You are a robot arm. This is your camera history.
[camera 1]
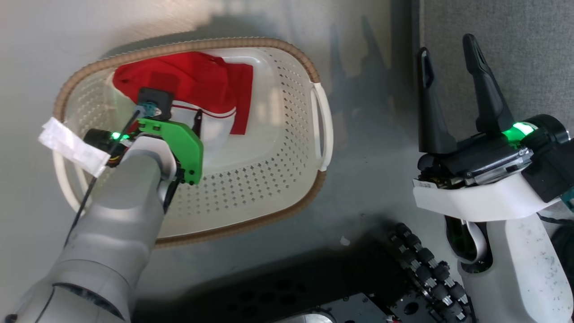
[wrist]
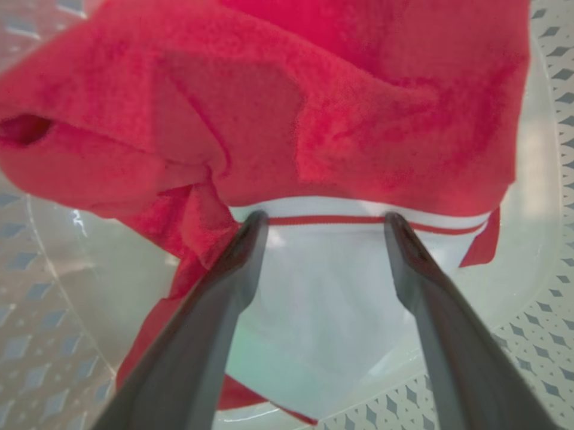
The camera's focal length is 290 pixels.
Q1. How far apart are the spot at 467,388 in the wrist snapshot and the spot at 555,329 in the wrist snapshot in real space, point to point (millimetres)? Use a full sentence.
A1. The actual distance between the spot at 467,388 in the wrist snapshot and the spot at 555,329 in the wrist snapshot is close to 170 mm.

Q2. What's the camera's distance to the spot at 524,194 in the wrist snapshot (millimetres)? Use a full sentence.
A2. Looking through the camera, the spot at 524,194 in the wrist snapshot is about 168 mm away.

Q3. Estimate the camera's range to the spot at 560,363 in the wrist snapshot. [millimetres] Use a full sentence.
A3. The depth of the spot at 560,363 in the wrist snapshot is 147 mm.

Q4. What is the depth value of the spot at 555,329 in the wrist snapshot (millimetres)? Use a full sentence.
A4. The camera is separated from the spot at 555,329 in the wrist snapshot by 160 mm.

